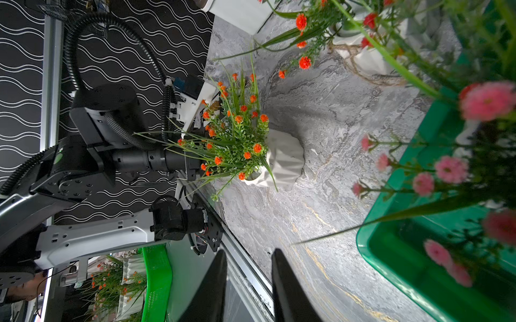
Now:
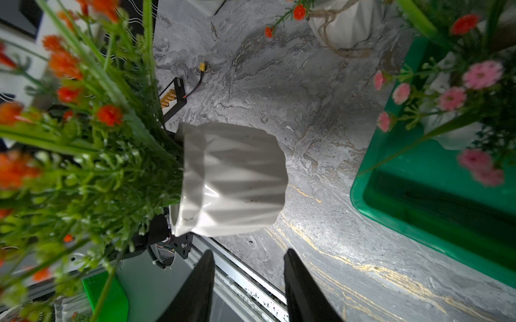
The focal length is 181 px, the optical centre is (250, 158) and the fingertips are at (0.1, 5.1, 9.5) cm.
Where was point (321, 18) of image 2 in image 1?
[345, 51]
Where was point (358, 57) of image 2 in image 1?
[395, 85]
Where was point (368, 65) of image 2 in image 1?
[405, 95]
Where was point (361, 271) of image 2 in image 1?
[372, 316]
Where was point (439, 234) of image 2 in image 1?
[448, 308]
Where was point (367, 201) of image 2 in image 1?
[373, 249]
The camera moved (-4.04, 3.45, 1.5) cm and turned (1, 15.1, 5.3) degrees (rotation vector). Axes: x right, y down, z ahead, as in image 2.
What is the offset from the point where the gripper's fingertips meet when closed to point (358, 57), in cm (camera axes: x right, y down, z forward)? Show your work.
In image 1: (395, 85)
Lens distortion: small
With the camera's turn undone = (395, 85) rotated by (-1, -15.1, -5.3) degrees = (323, 90)
Shift in x = 323 - 358 = -35 px
Pixels from centre = 323 - 250 = 73 px
Depth = (focal length × move right - pixels from centre × move ahead) / shift = (181 × (-4.04) - 73 × 1.5) / (-35) = (-731.24 - 109.5) / (-35) = -840.74 / (-35) = 24.0 cm
Right of the camera ≈ 14.4 cm
Down from the camera ≈ -12.5 cm
Offset = (right, down, depth) - fingertips = (14.4, -12.5, 24.0) - (0.1, 5.1, 9.5) = (14.3, -17.6, 14.5) cm
If I closed now, would that point be between the fingertips? no
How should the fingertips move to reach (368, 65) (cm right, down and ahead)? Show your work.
In image 1: (405, 95)
Lens distortion: small
With the camera's turn undone = (405, 95) rotated by (-1, -15.1, -5.3) degrees = (331, 98)
Shift in x = 331 - 368 = -37 px
Pixels from centre = 331 - 250 = 81 px
Depth = (focal length × move right - pixels from centre × move ahead) / shift = (181 × (-4.04) - 81 × 1.5) / (-37) = (-731.24 - 121.5) / (-37) = -852.74 / (-37) = 23.0 cm
Right of the camera ≈ 15.0 cm
Down from the camera ≈ -11.1 cm
Offset = (right, down, depth) - fingertips = (15.0, -11.1, 23.0) - (0.1, 5.1, 9.5) = (14.9, -16.2, 13.5) cm
If I closed now, would that point be between the fingertips? no
